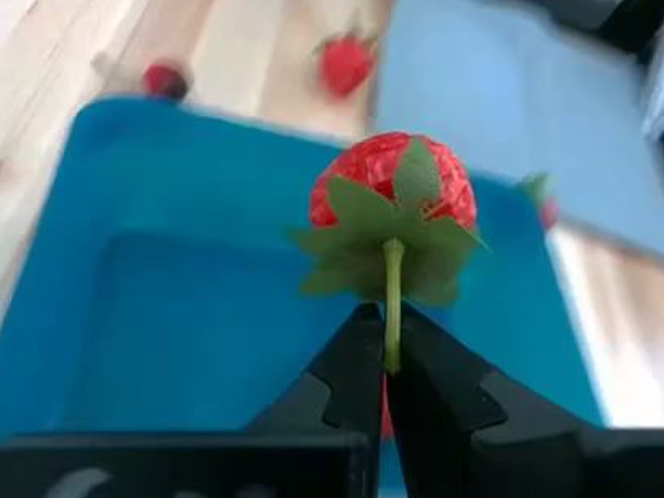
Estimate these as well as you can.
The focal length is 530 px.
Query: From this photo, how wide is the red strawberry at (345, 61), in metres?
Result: 0.036 metres
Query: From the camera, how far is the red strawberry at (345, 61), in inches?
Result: 12.7 inches
